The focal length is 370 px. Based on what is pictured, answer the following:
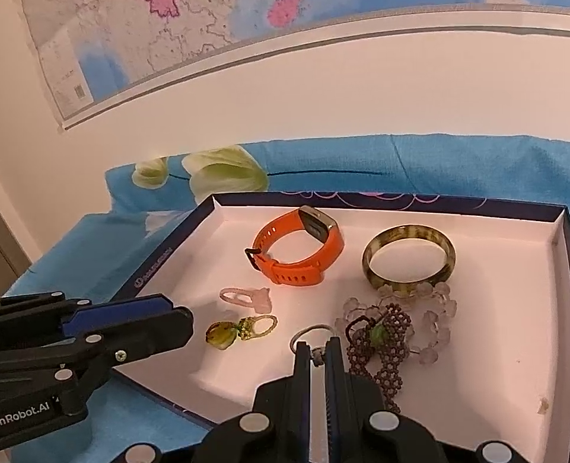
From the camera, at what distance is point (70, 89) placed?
1.640 feet

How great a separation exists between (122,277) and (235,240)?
122 millimetres

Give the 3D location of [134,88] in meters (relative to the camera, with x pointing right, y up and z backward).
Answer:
(-0.203, 0.194, -0.433)

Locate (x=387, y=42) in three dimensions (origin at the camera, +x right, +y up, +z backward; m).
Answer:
(0.081, 0.158, -0.264)

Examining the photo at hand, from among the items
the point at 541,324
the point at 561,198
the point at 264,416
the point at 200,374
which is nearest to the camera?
the point at 264,416

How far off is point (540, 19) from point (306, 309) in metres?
0.276

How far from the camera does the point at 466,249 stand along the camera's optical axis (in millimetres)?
220

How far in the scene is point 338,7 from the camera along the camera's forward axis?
0.264 m

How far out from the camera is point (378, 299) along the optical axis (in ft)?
0.680

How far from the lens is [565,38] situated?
0.184m

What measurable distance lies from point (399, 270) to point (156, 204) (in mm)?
376

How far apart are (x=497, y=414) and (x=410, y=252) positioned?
0.126 m

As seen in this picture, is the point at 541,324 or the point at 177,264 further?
the point at 177,264

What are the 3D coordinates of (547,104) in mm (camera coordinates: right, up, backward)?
(205, 107, -222)

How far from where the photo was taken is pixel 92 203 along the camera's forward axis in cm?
67.8

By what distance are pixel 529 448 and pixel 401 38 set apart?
293 millimetres

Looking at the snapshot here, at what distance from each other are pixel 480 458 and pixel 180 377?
194mm

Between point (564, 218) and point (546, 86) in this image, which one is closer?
point (564, 218)

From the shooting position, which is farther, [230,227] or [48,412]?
[230,227]

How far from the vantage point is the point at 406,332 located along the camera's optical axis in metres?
0.176

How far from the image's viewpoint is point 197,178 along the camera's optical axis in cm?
43.6

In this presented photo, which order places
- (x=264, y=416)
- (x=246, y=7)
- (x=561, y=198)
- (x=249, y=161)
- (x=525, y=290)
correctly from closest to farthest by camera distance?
(x=264, y=416)
(x=525, y=290)
(x=561, y=198)
(x=246, y=7)
(x=249, y=161)

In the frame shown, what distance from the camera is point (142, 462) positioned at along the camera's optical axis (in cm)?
6.1
